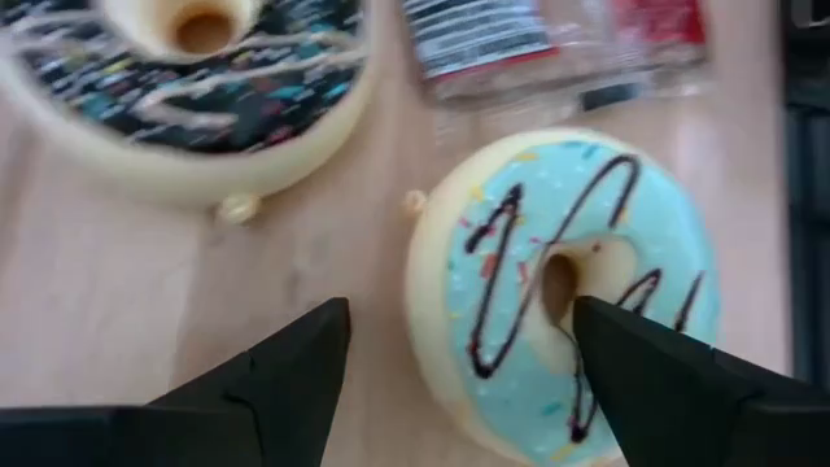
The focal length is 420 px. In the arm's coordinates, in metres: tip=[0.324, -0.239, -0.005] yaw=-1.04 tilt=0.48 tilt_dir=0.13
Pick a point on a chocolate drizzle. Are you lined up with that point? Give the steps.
Chocolate drizzle: pixel (529, 296)
Where the gripper would land: (457, 311)
Offset right in the picture ≈ 0.011 m
Offset up in the picture ≈ 0.004 m
Picture right, in the arm's axes = (cos(yaw), sin(yaw)) = (cos(-1.04), sin(-1.04)) = (0.506, -0.862)
Picture up, in the arm's axes = (-sin(yaw), cos(yaw)) = (0.862, 0.506)
Move = offset right × picture right + offset up × picture up = 0.011 × (0.506, -0.862) + 0.004 × (0.862, 0.506) = (0.009, -0.007) m
Goal = tip + move = (0.324, -0.239) + (0.009, -0.007) = (0.333, -0.246) m
Distance to move = √(0.009² + (-0.007)²) = 0.011 m
Lined up (within 0.02 m)? 0.011 < 0.02, so yes
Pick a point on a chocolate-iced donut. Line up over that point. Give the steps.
Chocolate-iced donut: pixel (195, 90)
Where the gripper would land: (457, 311)
Offset right in the picture ≈ -0.059 m
Offset up in the picture ≈ 0.046 m
Picture right, in the arm's axes = (cos(yaw), sin(yaw)) = (cos(-1.04), sin(-1.04)) = (0.506, -0.862)
Picture up, in the arm's axes = (-sin(yaw), cos(yaw)) = (0.862, 0.506)
Move = offset right × picture right + offset up × picture up = -0.059 × (0.506, -0.862) + 0.046 × (0.862, 0.506) = (0.010, 0.074) m
Goal = tip + move = (0.324, -0.239) + (0.010, 0.074) = (0.334, -0.165) m
Distance to move = √(0.010² + 0.074²) = 0.075 m
Lined up already (within 0.02 m)? 0.075 ≥ 0.02, so no
